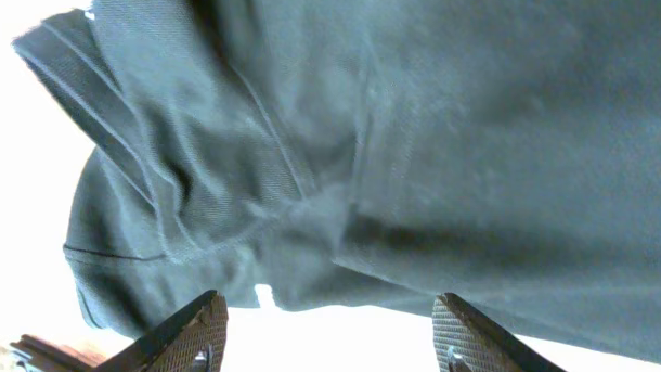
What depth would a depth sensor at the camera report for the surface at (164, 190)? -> about 17.0 centimeters
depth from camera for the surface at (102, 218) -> about 21.1 centimeters
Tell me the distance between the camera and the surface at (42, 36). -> about 15.9 centimeters
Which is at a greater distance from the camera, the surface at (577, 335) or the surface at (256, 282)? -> the surface at (256, 282)
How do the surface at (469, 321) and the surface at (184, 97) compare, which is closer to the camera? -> the surface at (469, 321)
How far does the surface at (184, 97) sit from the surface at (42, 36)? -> about 7.2 centimeters
